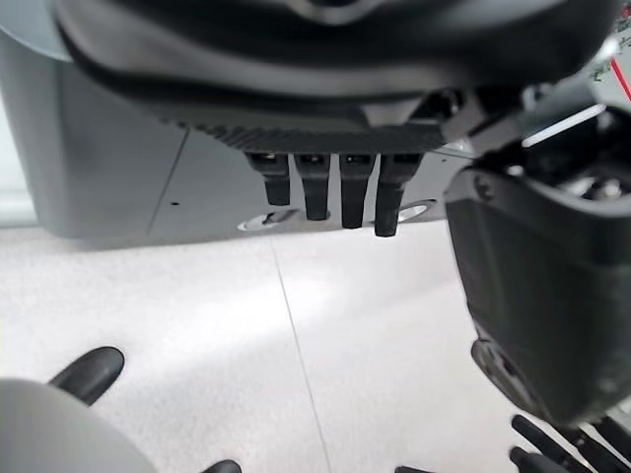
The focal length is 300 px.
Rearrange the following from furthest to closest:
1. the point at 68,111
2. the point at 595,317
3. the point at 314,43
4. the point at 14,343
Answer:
the point at 14,343, the point at 68,111, the point at 595,317, the point at 314,43

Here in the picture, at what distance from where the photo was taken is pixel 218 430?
0.53 m

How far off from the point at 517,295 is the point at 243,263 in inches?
22.77

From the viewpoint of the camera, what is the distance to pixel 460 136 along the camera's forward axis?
69 mm

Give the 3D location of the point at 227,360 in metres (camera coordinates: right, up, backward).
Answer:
(-0.194, -0.220, -0.566)

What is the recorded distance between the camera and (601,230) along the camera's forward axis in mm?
63

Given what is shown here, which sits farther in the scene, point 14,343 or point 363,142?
point 14,343

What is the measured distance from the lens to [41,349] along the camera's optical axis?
1.487 feet

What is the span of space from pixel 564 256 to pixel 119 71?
9.8 cm

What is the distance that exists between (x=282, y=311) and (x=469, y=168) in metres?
0.60

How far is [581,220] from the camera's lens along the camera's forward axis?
0.210 ft

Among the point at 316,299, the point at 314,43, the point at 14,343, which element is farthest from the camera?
the point at 316,299

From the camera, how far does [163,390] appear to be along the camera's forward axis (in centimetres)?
51.1

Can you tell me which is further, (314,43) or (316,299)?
(316,299)

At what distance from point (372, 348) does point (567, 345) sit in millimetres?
671

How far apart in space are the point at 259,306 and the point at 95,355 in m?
0.27

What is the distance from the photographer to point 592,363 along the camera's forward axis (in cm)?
7.6

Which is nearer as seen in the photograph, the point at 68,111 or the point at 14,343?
the point at 68,111

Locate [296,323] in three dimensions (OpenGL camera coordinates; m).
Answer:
(-0.072, -0.171, -0.640)

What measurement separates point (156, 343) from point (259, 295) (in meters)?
0.20

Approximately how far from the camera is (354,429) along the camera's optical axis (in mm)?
644

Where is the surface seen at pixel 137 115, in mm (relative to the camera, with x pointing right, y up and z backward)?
(-123, 82, -191)

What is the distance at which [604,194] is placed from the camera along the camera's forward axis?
0.07 meters
